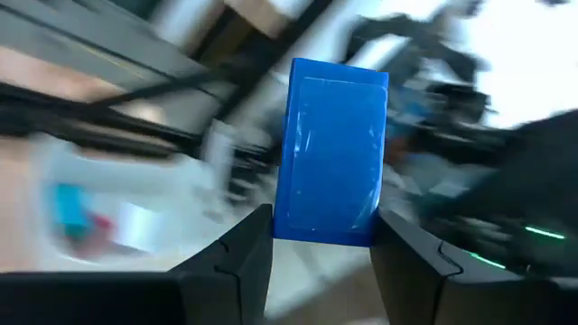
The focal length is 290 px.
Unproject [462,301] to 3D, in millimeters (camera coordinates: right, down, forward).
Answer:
(32, 25, 54)

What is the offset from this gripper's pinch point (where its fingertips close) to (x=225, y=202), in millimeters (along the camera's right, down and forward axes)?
(-102, 32, 295)

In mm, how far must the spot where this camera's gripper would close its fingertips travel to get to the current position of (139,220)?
319

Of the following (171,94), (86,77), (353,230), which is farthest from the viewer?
(86,77)

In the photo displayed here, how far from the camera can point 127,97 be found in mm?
367

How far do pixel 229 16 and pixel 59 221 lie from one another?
3.09 metres

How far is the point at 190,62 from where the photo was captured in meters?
3.06

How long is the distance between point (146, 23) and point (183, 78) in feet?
10.27

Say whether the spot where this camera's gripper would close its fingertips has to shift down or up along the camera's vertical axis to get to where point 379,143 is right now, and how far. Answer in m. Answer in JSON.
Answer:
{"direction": "up", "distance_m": 0.027}

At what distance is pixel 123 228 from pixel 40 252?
82 mm

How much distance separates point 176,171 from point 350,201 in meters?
0.36

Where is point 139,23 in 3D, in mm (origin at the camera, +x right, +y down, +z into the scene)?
(-1481, -1378, 2820)

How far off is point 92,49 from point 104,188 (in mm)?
2168

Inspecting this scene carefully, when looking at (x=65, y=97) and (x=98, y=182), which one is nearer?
(x=98, y=182)

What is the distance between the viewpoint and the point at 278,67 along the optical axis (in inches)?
17.20

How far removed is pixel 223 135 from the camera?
19.49 inches

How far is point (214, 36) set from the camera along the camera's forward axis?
3.02 m

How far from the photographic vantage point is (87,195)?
1.133ft

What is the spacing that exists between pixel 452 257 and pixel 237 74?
0.39 meters

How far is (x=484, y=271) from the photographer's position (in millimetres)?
60

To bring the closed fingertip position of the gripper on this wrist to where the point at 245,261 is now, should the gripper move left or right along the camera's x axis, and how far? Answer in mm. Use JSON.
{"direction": "left", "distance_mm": 21}

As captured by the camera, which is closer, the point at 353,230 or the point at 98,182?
the point at 353,230

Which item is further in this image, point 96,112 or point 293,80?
point 96,112

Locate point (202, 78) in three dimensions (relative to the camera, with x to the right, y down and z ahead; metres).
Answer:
(-0.121, -0.119, 0.396)

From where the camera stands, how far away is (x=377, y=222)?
0.09 meters

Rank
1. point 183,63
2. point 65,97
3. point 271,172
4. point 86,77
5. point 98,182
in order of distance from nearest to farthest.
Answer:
point 98,182
point 65,97
point 86,77
point 271,172
point 183,63

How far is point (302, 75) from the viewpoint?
0.336ft
